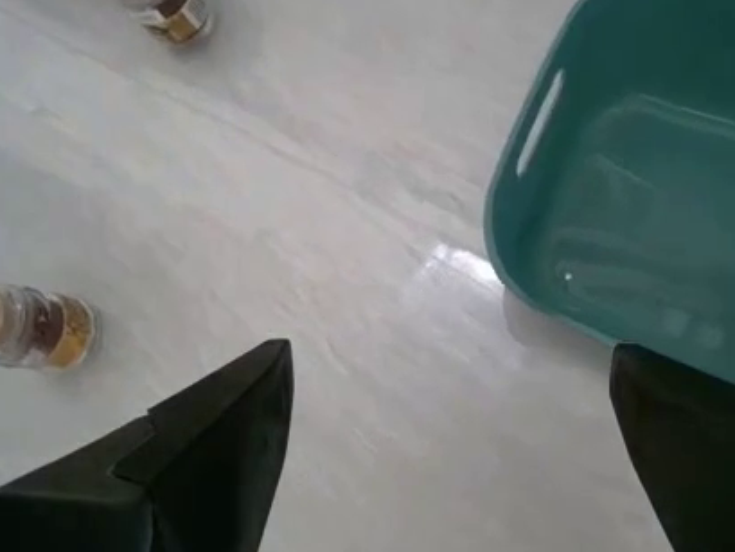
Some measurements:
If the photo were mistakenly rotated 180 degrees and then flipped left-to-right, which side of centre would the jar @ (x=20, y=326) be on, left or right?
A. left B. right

A. left

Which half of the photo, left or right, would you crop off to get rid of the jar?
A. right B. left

B. left

